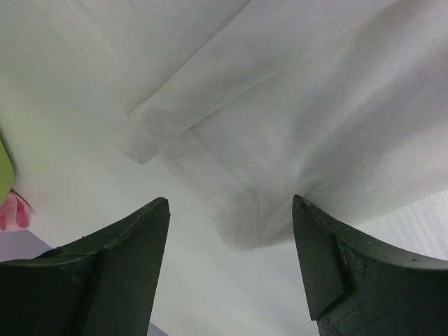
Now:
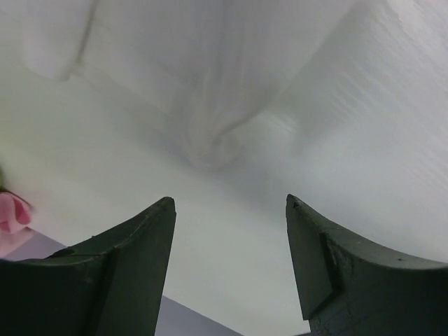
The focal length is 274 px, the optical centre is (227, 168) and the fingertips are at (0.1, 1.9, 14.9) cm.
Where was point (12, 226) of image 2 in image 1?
[9, 225]
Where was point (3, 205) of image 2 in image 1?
[6, 204]
